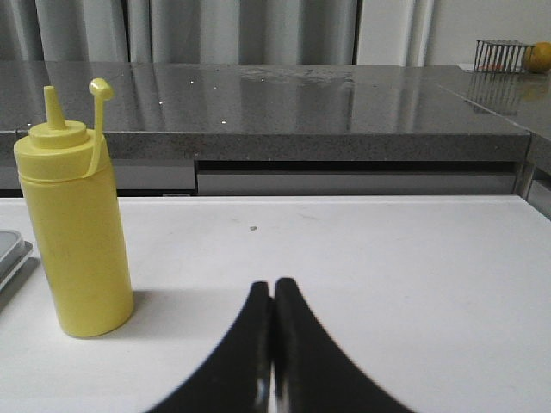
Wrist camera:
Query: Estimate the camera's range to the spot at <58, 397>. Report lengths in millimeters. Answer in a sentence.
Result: Its depth is about 304 millimetres.
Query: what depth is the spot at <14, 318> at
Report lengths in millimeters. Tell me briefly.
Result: Approximately 375 millimetres.
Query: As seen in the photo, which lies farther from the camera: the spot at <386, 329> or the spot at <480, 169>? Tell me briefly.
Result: The spot at <480, 169>, by depth.
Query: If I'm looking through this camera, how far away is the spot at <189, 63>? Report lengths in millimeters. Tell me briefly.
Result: Approximately 1167 millimetres.
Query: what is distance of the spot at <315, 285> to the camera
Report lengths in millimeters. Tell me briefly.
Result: About 425 millimetres from the camera.
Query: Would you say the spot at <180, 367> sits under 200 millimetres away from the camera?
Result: nope
